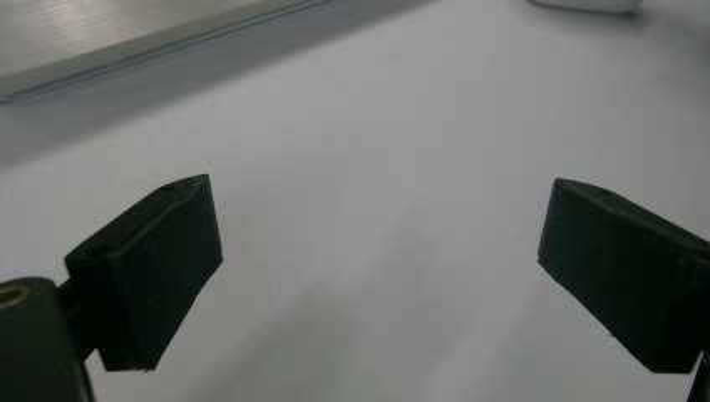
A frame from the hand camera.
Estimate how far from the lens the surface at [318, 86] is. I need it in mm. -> Approx. 221 mm
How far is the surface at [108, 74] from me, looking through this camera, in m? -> Approx. 0.202 m
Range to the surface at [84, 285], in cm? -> Approx. 6.1 cm
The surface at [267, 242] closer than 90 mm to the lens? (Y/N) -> N
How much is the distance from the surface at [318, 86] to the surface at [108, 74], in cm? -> Approx. 11.9 cm
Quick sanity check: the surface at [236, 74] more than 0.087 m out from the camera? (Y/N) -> Y
